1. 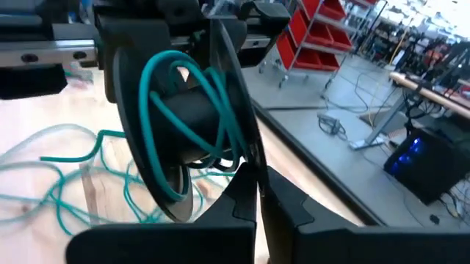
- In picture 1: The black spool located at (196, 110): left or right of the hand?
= left
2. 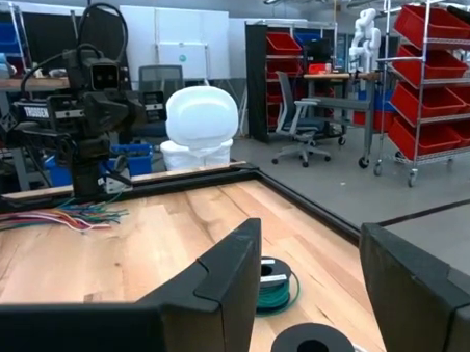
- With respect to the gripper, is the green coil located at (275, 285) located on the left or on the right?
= left
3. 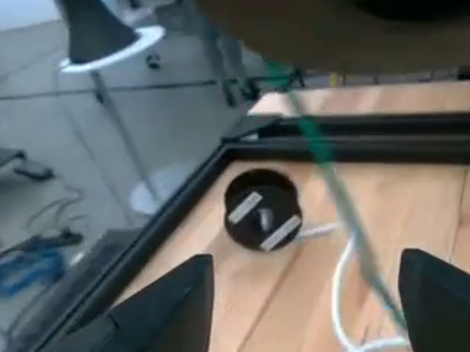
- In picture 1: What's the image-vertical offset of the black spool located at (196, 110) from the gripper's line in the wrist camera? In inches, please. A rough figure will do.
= 1 up
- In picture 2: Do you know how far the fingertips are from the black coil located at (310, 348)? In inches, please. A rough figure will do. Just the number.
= 8
